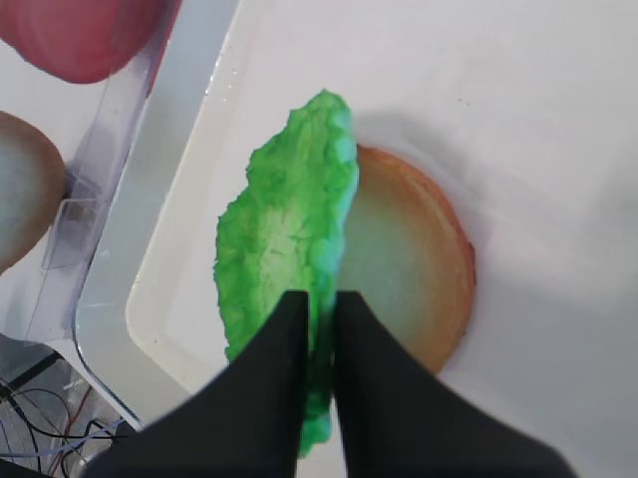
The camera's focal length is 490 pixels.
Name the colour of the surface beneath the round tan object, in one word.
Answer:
White
distance from the tray at (160, 300) to the lettuce at (284, 250)?
Answer:
14.8 centimeters.
The tray at (160, 300) and the lettuce at (284, 250): which is further from the camera?
Answer:
The tray.
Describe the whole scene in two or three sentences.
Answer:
A dark, blurry gripper reaches in from the bottom edge towards a bright green, leaf-like piece with ragged edges, which overlaps a round, pale tan object with a browner rim. They are on a white surface, with a pale raised edge running along the left. Beyond that edge are a rounded brown object, a red object, some clear plastic and a tangle of thin wires.
How far from the point at (523, 326) is the point at (397, 229)?
Answer:
5.6 centimeters.
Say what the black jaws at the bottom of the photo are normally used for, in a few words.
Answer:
Gripping and picking up objects
Quick one: how much further out is the point at (397, 229) than the point at (306, 135)?
Answer:
4.2 centimeters.
